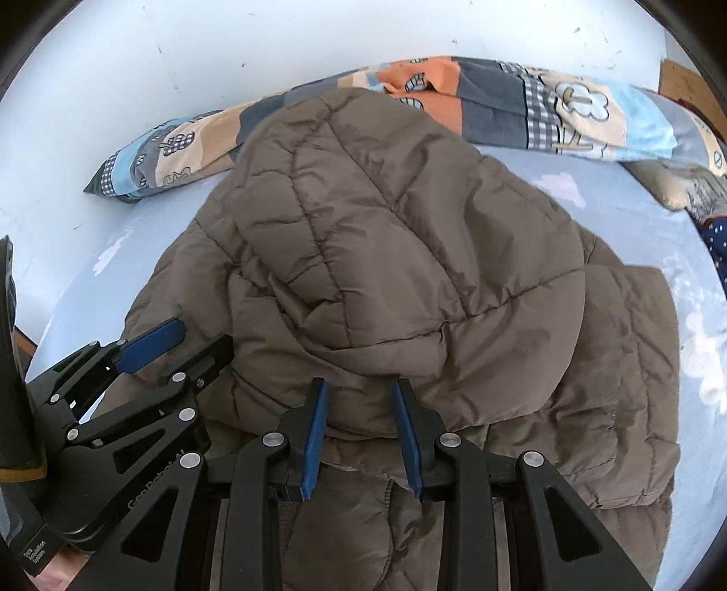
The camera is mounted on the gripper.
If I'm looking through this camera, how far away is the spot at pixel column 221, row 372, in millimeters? 140
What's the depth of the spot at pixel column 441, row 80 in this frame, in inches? 13
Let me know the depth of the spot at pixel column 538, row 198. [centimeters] 13
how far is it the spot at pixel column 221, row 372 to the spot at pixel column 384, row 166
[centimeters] 14
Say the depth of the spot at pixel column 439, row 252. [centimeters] 12
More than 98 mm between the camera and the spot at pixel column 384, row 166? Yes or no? yes
